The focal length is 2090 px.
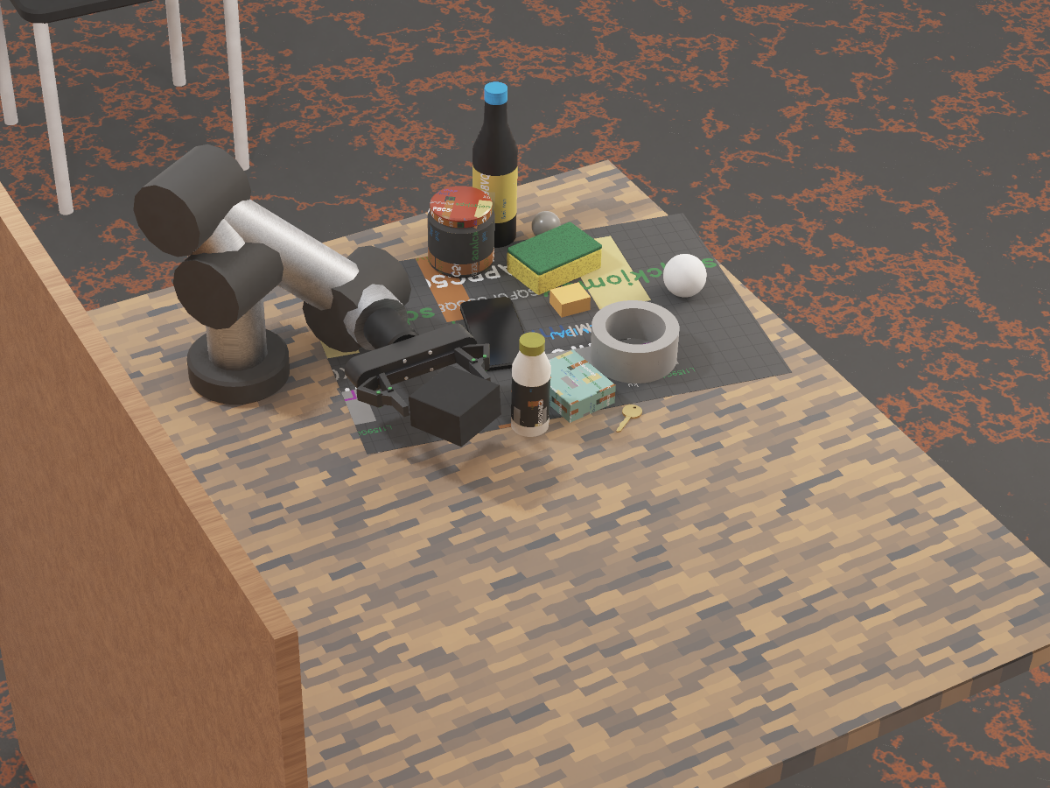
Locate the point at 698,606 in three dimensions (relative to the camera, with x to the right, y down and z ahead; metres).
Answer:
(0.191, 0.234, 2.304)

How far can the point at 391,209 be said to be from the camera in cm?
425.4

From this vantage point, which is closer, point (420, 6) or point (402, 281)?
point (402, 281)

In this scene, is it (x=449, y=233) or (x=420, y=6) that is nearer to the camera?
(x=449, y=233)

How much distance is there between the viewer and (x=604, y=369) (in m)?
2.616

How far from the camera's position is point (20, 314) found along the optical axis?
84.07 inches

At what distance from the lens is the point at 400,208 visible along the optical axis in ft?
13.968

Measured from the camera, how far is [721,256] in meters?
4.150

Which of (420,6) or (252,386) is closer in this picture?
(252,386)

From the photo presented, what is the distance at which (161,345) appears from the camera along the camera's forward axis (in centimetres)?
265.1

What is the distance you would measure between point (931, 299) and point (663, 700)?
202.6 cm

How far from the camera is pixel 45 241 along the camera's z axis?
4.142 metres

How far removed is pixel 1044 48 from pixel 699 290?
2402mm

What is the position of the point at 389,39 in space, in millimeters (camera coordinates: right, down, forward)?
(-310, -811, 4798)

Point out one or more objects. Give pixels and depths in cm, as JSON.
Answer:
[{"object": "ball", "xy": [544, 222], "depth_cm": 282.2}]

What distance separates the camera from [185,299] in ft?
8.190

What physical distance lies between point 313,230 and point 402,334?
67.78 inches

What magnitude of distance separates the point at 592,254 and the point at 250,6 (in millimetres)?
2369
